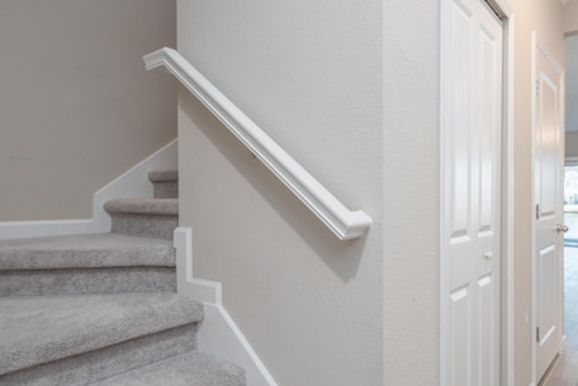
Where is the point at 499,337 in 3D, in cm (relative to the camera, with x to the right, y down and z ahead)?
(102, 70, 179)

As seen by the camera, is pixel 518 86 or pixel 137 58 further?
pixel 137 58

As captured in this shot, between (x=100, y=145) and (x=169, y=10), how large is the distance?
103 centimetres

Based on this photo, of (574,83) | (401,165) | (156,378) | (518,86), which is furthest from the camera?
(574,83)

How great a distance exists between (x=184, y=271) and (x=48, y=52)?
153 centimetres

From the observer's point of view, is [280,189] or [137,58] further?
[137,58]

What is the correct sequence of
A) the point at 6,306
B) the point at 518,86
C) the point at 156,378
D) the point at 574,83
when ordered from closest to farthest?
1. the point at 156,378
2. the point at 6,306
3. the point at 518,86
4. the point at 574,83

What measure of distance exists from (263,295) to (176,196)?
144 centimetres

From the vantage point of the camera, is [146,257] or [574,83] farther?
[574,83]

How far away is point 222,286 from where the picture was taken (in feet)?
4.82

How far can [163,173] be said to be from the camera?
2578 millimetres

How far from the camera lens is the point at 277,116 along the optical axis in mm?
1301

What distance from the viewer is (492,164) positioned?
5.80 feet

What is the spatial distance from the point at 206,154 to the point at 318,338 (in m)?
0.79

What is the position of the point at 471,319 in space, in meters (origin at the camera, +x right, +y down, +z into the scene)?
(0.74, 0.51, 1.52)

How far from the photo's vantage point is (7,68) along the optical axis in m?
2.27

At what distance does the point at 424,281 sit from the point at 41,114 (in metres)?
2.16

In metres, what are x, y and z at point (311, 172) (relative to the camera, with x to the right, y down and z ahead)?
(0.07, -0.05, 1.19)

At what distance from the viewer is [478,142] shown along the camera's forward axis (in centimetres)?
162

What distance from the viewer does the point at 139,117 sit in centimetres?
274

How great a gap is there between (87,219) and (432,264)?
2.01 m

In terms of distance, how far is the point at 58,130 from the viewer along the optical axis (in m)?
2.42

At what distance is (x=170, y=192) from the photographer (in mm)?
2625
